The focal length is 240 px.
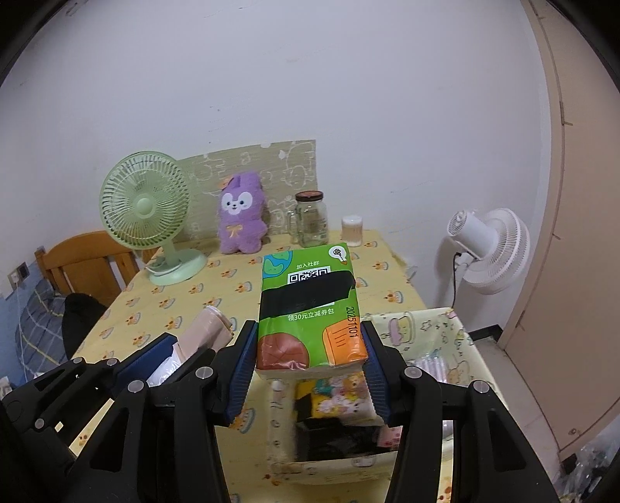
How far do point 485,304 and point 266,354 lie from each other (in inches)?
48.80

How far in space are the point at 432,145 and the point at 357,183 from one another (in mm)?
283

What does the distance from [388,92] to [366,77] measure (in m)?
0.08

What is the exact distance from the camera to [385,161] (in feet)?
2.08

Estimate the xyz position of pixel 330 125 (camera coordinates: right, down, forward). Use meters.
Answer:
(0.063, -0.393, 0.582)

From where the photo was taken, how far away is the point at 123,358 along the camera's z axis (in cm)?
30.8

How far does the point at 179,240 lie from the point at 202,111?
1.397 ft

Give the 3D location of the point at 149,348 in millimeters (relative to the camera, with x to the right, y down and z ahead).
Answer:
(-92, 48, 111)

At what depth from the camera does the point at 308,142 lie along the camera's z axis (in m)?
0.60

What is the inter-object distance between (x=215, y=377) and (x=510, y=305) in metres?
1.48

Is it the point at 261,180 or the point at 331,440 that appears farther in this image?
the point at 261,180

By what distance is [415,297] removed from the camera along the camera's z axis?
41.9 centimetres

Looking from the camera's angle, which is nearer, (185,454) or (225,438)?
(185,454)

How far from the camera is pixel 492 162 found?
2.018ft

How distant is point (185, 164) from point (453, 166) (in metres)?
0.85

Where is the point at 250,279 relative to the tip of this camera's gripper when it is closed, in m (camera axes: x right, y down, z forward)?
(-0.128, -0.007, 0.385)

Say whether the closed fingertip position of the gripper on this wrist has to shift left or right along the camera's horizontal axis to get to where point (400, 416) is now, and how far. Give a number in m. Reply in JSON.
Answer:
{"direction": "right", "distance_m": 0.029}

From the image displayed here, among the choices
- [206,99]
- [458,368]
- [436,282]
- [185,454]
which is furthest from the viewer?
[436,282]

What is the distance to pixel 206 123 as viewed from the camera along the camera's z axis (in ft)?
1.81

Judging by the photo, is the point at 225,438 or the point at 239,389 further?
the point at 225,438

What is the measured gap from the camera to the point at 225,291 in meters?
0.48

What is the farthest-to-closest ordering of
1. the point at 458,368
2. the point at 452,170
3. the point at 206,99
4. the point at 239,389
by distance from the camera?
1. the point at 452,170
2. the point at 206,99
3. the point at 458,368
4. the point at 239,389

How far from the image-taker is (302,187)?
2.196 ft

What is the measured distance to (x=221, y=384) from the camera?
0.235 ft

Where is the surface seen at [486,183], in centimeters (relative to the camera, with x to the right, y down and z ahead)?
(65.3, -30.4, 65.7)

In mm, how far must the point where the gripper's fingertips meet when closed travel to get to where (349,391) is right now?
102

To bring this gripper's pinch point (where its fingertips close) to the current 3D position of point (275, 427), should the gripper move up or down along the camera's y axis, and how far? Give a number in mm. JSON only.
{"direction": "down", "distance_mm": 82}
